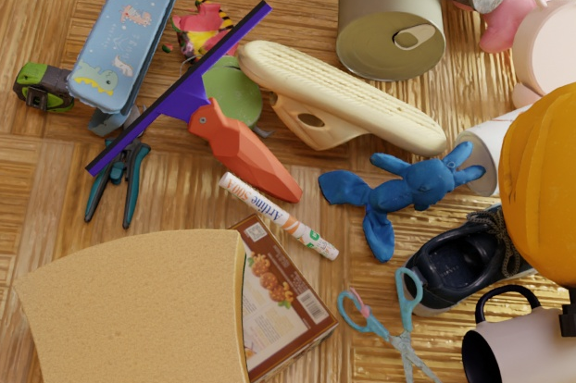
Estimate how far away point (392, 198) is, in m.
0.875
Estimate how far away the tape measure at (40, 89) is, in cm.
89.9
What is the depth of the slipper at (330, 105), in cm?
95.3
